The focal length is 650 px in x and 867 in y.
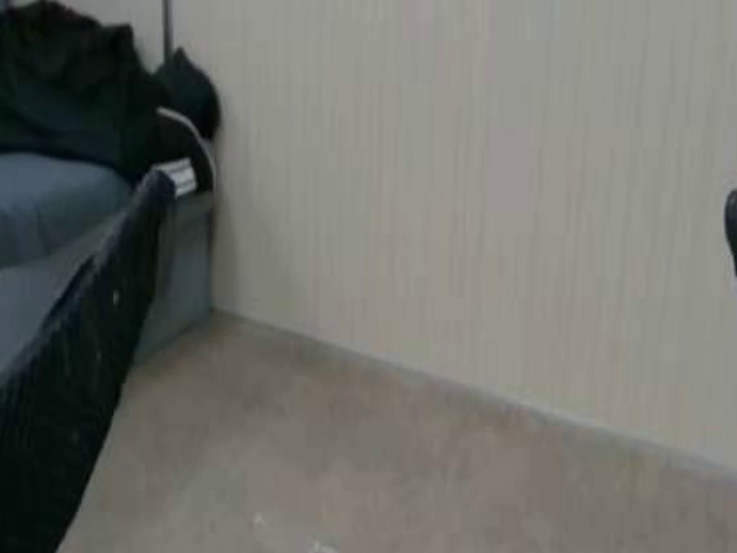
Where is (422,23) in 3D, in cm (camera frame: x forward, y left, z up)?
(104.3, -8.9, 30.8)

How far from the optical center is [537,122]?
99.0 centimetres

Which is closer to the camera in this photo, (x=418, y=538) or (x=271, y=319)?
(x=418, y=538)

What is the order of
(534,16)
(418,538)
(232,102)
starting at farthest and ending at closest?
(232,102), (534,16), (418,538)

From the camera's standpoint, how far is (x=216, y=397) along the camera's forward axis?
3.634 feet

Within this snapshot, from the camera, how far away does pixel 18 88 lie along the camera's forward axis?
1182 mm

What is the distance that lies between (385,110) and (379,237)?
16.9cm

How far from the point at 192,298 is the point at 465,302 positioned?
54.1 cm

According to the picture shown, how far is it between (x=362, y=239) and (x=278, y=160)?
200 mm

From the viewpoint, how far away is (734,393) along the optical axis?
934mm

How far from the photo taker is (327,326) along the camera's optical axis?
124.9cm

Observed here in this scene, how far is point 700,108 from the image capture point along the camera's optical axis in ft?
2.887

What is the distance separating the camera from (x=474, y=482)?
93.6 centimetres

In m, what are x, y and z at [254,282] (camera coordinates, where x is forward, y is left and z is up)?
(1.309, 0.221, -0.008)

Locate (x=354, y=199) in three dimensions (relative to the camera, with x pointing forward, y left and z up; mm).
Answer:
(1166, 22, 103)

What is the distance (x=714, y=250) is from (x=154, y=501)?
81.9 centimetres

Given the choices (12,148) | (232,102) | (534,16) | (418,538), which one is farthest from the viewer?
(232,102)

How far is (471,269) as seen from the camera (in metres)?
1.089

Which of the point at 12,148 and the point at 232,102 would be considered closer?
the point at 12,148

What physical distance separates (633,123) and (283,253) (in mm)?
656

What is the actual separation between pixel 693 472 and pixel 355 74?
0.713 metres

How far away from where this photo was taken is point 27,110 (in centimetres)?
114.5

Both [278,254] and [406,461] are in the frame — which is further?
[278,254]
